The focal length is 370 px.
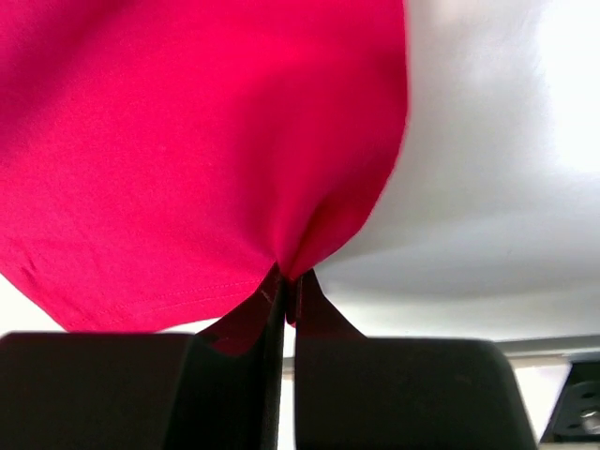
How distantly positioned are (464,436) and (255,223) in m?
0.110

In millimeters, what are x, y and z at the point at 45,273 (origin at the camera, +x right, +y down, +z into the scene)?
(-117, 23, 162)

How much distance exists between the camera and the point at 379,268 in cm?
14.8

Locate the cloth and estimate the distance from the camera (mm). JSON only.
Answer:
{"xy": [187, 141], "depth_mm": 113}

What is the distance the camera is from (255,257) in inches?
5.67

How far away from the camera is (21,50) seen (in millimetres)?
98

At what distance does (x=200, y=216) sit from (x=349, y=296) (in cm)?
7.2

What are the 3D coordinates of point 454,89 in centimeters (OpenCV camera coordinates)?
(3.9, -3.6, 9.8)

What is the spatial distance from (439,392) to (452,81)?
88 millimetres

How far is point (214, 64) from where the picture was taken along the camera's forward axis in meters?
0.097

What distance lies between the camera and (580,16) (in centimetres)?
8.5

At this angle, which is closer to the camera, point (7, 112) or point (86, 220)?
point (7, 112)

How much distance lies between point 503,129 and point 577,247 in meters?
0.061

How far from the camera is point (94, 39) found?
95mm

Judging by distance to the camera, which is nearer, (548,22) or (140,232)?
(548,22)

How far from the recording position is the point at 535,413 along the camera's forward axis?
0.203 meters

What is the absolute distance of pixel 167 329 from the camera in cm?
18.2

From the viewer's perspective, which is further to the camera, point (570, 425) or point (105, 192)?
point (570, 425)
